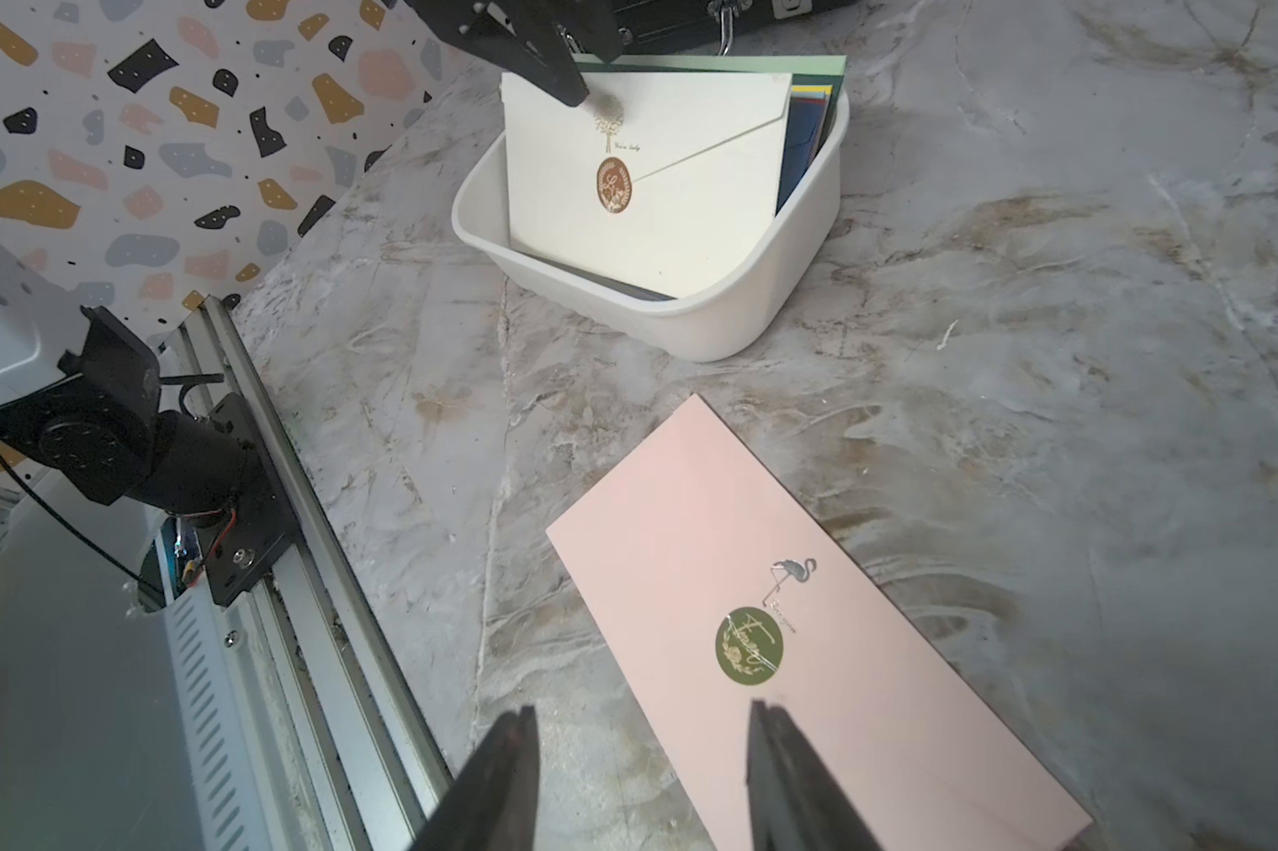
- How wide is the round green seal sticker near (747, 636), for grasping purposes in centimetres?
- 2.9 cm
